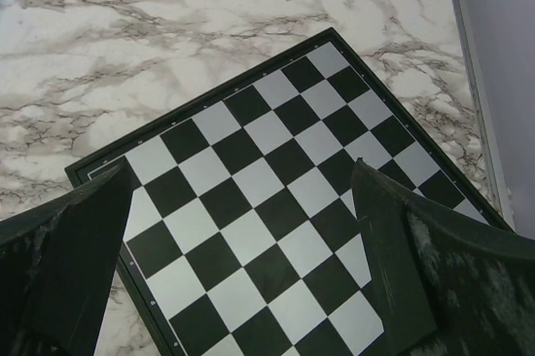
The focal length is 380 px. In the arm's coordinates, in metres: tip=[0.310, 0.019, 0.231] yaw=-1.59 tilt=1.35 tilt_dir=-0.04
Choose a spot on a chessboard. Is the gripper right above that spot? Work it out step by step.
Chessboard: at (242, 261)
Where the gripper would land: (226, 254)
Offset right in the image ≈ 0.013 m
Offset up in the image ≈ -0.005 m
Image right, in the arm's axes = (cos(yaw), sin(yaw)) = (cos(-1.59), sin(-1.59)) = (-0.019, -1.000)
Image up, in the arm's axes = (-sin(yaw), cos(yaw)) = (1.000, -0.019)
Move = offset right × image right + offset up × image up = 0.013 × (-0.019, -1.000) + (-0.005) × (1.000, -0.019) = (-0.005, -0.013) m
New position = tip + move = (0.310, 0.019) + (-0.005, -0.013) = (0.305, 0.006) m
Distance to move = √((-0.005)² + (-0.013)²) = 0.014 m
Lined up (within 0.02 m)? 0.014 < 0.02, so yes
